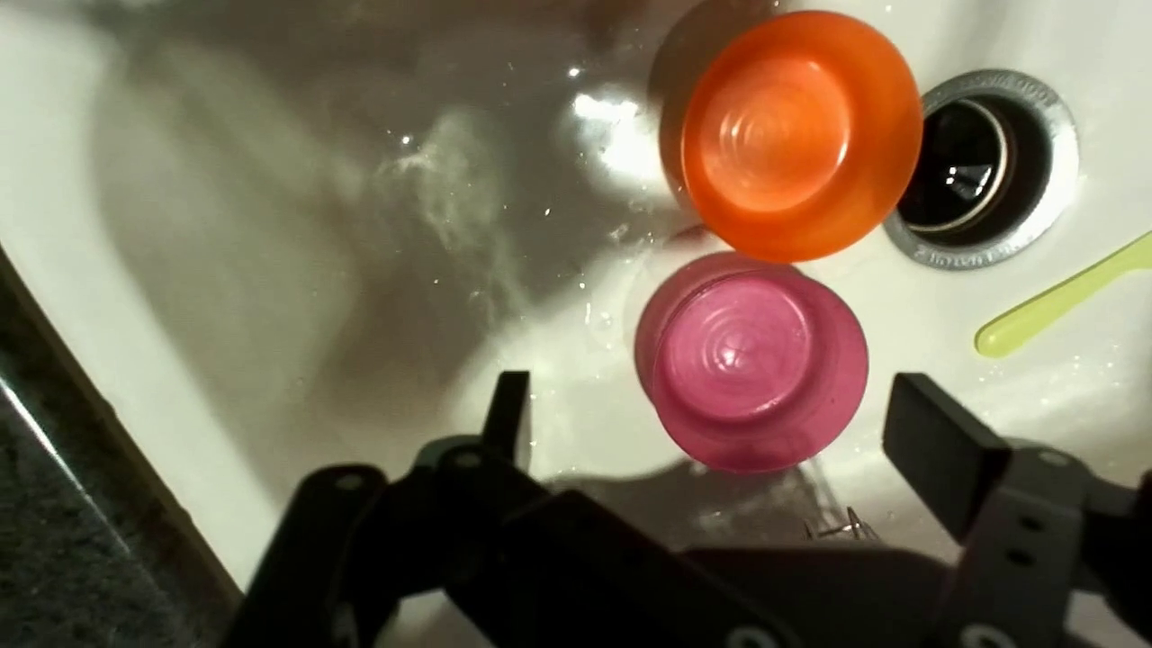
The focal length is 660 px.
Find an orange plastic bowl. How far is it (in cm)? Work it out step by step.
Pixel: (801, 135)
Opposite edges: (706, 69), (895, 204)
Size in the image = sqrt((895 - 706)**2 + (204 - 69)**2) = 232 px
Physical size ~ 11.2 cm
Depth = focal length * physical size / size in the image = 660 * 11.2 / 232 = 31.9 cm
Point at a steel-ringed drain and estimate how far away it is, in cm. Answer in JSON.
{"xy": [985, 175], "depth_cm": 37.7}
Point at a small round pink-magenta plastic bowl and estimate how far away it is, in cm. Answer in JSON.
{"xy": [747, 360], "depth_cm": 38.5}
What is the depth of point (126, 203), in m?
0.225
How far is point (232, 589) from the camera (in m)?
0.227
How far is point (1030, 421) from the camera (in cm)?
39.9
